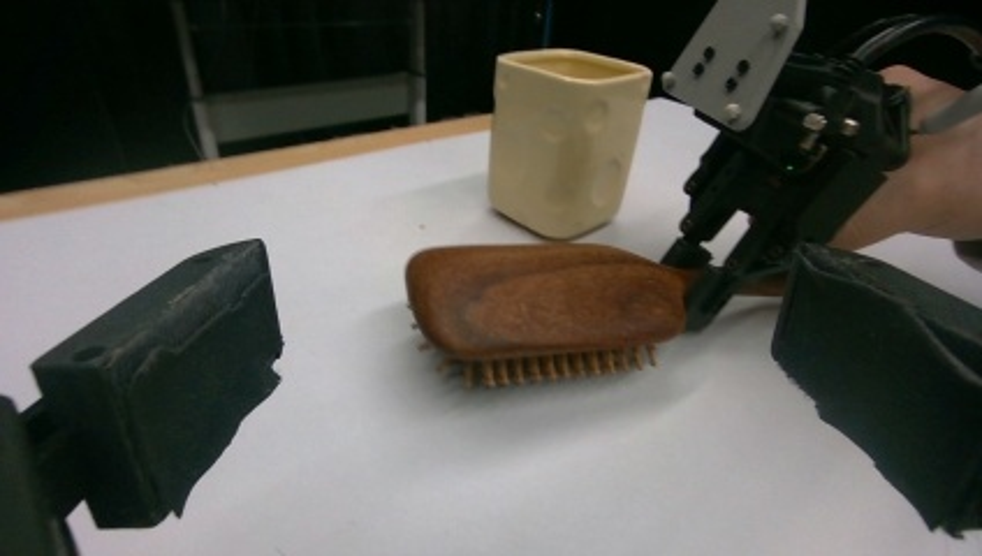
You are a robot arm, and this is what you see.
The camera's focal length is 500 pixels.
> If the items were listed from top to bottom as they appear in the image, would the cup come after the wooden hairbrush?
no
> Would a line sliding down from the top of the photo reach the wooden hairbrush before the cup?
no
